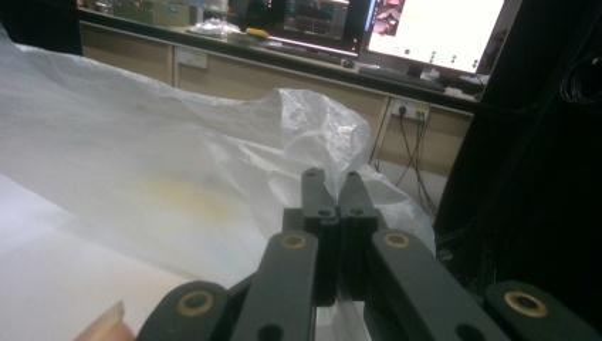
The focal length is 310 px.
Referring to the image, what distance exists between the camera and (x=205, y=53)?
1.664 metres

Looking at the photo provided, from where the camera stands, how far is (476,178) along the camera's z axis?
4.042 feet

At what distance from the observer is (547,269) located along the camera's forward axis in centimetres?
104.0

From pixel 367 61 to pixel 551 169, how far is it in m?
1.138

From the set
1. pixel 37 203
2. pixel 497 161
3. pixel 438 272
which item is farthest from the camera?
pixel 497 161

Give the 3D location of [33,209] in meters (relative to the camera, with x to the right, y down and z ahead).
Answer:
(-0.338, 0.048, 0.388)

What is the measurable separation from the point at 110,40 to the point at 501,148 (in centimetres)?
206.0

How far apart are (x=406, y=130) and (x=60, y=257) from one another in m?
1.544

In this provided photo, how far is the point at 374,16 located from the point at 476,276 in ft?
4.644

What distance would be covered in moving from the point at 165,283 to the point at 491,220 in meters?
1.231

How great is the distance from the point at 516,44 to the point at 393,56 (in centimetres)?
77.4

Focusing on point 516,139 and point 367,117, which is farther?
point 367,117

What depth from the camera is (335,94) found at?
1634 millimetres

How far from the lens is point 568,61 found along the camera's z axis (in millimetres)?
944

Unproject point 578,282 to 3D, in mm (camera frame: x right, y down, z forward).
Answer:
(839, 332, 923)

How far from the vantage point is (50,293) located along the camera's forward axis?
0.297 m

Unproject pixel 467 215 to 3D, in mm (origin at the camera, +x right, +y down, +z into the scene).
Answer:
(713, 185, 1302)

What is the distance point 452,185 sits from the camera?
1.303 meters

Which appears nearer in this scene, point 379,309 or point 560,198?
point 379,309

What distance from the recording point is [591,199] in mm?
895

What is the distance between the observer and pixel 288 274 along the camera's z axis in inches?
2.46

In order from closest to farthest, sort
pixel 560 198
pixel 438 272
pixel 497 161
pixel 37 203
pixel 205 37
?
pixel 438 272 < pixel 37 203 < pixel 560 198 < pixel 497 161 < pixel 205 37

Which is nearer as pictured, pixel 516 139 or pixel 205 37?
pixel 516 139
